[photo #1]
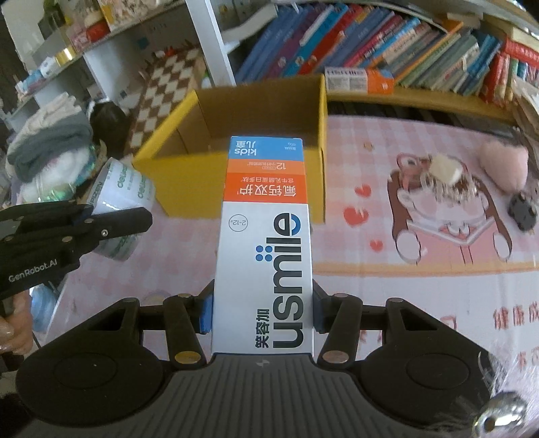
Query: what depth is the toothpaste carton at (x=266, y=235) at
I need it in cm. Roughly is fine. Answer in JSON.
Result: {"estimate_cm": 13}
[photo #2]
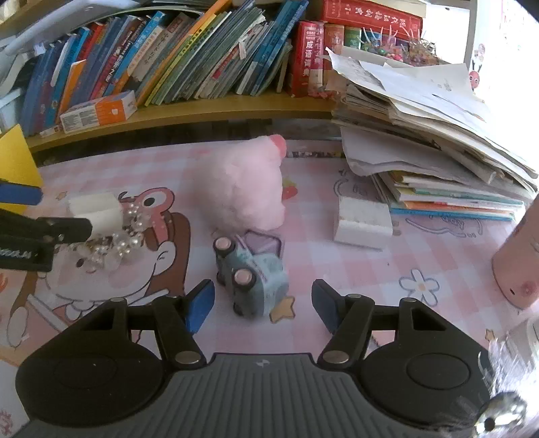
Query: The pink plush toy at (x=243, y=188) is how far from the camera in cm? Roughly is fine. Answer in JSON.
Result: {"estimate_cm": 18}
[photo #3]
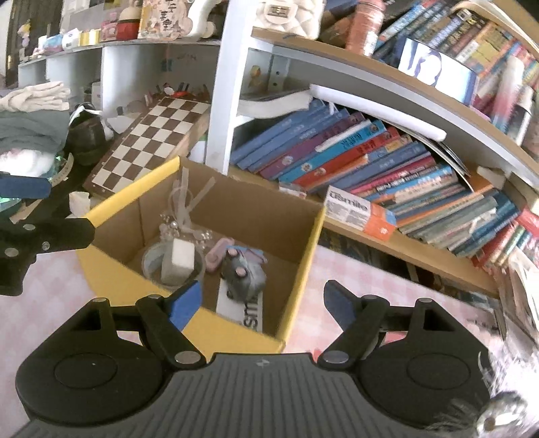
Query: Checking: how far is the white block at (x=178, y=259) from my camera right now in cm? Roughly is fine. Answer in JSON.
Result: {"estimate_cm": 29}
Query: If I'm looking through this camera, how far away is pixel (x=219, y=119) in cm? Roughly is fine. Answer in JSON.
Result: {"estimate_cm": 39}
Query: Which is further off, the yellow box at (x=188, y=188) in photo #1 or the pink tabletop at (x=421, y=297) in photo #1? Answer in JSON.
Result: {"estimate": "yellow box"}
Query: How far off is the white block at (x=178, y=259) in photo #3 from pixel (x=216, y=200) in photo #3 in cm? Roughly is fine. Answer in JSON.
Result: {"estimate_cm": 13}
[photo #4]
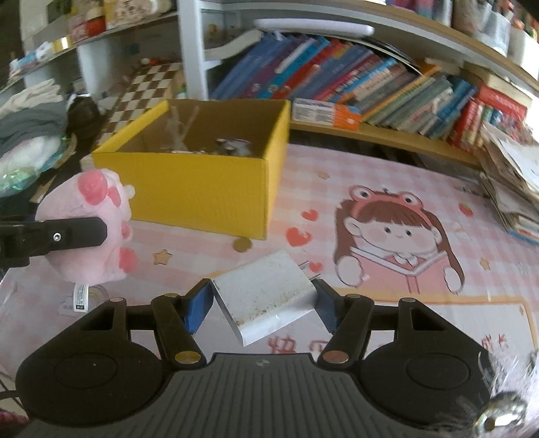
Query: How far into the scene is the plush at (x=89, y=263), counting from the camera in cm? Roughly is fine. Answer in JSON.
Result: {"estimate_cm": 14}
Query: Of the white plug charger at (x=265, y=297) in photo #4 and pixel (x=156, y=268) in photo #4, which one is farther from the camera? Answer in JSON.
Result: {"estimate": "pixel (x=156, y=268) in photo #4"}
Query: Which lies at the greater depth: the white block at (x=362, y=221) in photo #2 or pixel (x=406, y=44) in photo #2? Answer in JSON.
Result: {"estimate": "pixel (x=406, y=44) in photo #2"}
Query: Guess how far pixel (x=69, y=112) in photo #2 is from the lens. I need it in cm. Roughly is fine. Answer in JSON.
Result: {"estimate_cm": 32}
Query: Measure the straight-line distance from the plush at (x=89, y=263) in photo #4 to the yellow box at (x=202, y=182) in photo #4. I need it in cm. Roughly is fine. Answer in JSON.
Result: {"estimate_cm": 16}
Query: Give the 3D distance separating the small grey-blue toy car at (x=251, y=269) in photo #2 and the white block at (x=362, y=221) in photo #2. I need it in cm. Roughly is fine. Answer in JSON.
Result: {"estimate_cm": 11}
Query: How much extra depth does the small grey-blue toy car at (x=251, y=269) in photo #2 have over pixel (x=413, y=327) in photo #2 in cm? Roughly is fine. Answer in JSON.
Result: {"estimate_cm": 9}
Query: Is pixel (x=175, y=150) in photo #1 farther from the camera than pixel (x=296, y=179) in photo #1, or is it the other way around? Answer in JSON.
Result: {"estimate": "pixel (x=175, y=150) in photo #1"}
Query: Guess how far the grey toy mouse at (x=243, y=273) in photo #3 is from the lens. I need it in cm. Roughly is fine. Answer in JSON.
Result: {"estimate_cm": 26}
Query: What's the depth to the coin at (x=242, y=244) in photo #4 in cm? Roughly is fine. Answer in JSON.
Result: {"estimate_cm": 32}
